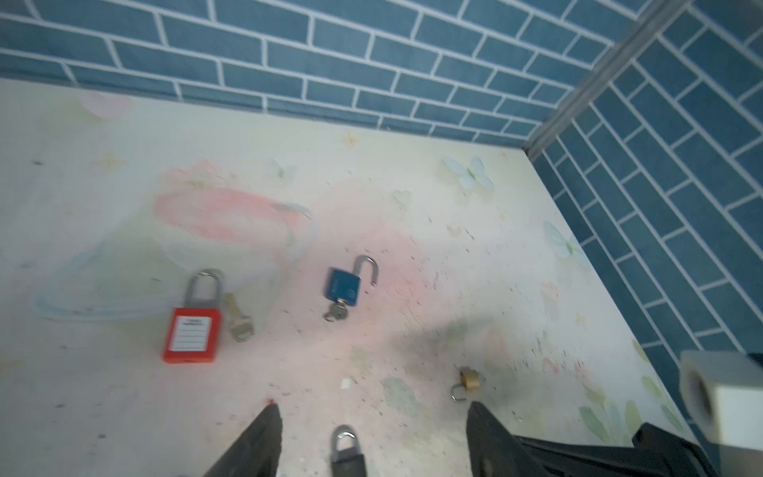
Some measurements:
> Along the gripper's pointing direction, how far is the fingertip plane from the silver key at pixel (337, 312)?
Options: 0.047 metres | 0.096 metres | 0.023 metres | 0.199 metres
0.199 metres
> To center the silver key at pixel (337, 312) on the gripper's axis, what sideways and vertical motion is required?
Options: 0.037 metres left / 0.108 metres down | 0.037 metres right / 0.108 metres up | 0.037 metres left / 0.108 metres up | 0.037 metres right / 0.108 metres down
0.037 metres left / 0.108 metres down
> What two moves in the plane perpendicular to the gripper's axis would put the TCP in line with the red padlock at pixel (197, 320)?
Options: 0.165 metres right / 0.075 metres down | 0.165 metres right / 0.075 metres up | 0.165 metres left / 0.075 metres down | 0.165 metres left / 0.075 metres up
0.165 metres left / 0.075 metres down
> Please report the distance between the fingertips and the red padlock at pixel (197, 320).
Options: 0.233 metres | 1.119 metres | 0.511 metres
0.233 metres
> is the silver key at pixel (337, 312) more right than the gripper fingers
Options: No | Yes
No
